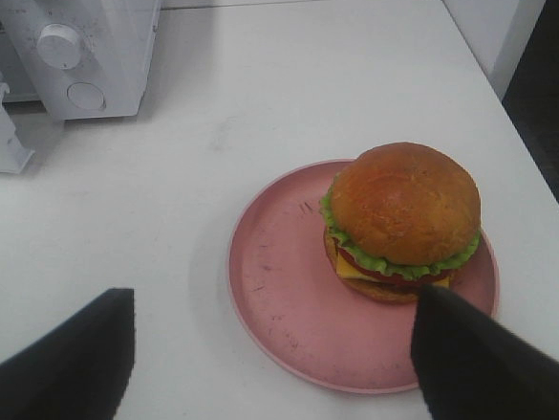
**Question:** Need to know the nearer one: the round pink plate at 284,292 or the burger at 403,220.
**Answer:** That would be the burger.

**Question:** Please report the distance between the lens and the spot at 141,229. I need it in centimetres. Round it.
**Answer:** The spot at 141,229 sits about 43 cm away.

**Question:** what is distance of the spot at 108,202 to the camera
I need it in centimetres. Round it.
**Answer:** It's roughly 46 cm from the lens.

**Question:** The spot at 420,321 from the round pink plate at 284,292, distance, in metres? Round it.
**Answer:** It's about 0.27 m.

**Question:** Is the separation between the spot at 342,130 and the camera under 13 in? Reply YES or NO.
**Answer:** NO

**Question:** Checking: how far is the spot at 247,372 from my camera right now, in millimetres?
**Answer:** The spot at 247,372 sits about 350 mm away.

